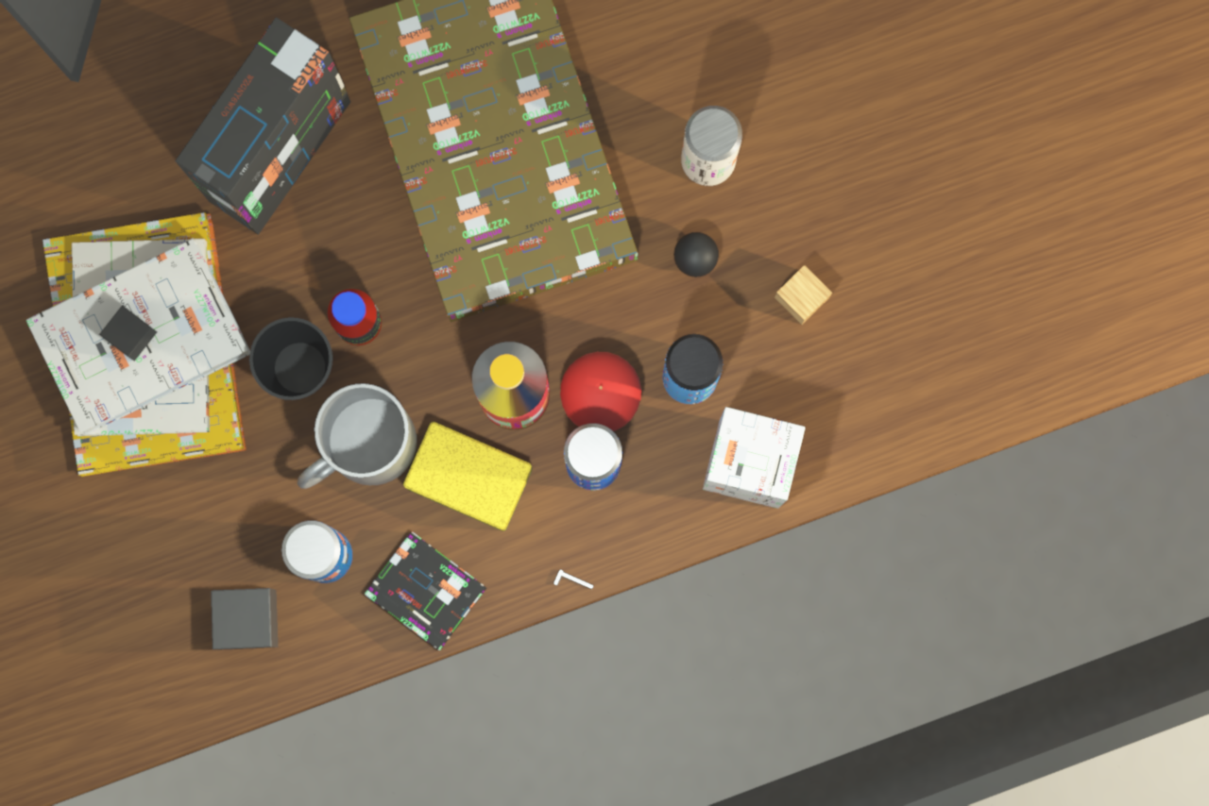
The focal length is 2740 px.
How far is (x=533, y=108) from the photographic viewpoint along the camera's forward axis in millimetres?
2627

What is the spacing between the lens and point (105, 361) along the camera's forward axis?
2.591 metres

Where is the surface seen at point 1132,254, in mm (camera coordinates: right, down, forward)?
(514, -145, 2667)

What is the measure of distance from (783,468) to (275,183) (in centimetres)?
55.3

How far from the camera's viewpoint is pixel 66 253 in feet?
8.676

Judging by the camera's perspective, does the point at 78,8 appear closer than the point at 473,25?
Yes

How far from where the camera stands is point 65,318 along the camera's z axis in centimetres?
259.5

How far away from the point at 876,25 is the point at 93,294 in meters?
0.804

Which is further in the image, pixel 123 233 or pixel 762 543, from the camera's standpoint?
pixel 762 543

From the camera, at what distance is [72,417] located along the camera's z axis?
2.629 metres

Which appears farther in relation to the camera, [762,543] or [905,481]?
[762,543]

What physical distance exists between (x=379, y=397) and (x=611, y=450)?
254mm

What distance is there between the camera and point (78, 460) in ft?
8.611

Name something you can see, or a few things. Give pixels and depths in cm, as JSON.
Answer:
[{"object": "block", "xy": [244, 618], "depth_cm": 257.7}, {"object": "bottle", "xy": [511, 385], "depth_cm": 244.2}]

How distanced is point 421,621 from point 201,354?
1.078 ft

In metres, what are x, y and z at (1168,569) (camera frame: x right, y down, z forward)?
(0.726, 0.214, 3.521)

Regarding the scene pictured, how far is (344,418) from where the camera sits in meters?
2.647

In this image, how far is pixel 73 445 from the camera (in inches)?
104.28
